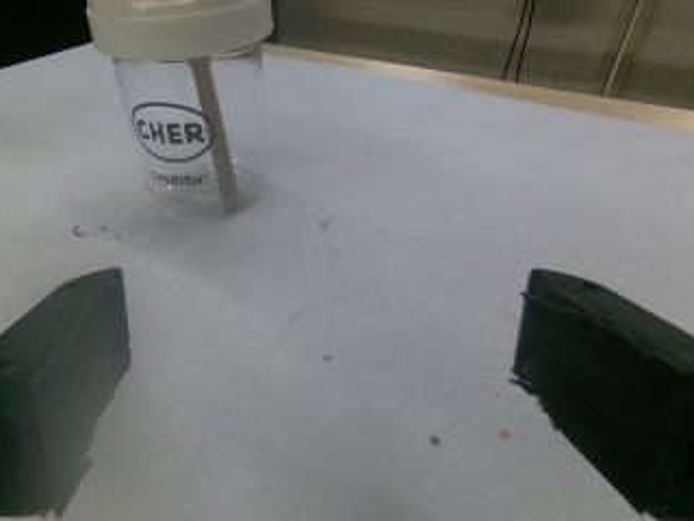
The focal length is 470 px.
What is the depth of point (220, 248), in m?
0.232
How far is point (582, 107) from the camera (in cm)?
39.1
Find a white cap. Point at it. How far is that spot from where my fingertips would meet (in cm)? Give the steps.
Where the fingertips would meet: at (316, 287), depth ≈ 11.2 cm
White cap: at (144, 29), depth ≈ 18.6 cm
Forward = object depth - fingertip depth = 18.6 - 11.2 = 7.4 cm
Right of the fingertips ≈ -6.2 cm
Down from the fingertips ≈ -9.8 cm
Distance = √(forward² + right² + down²) = √(7.4² + (-6.2)² + (-9.8)²) = 13.8 cm
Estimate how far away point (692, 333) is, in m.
0.172
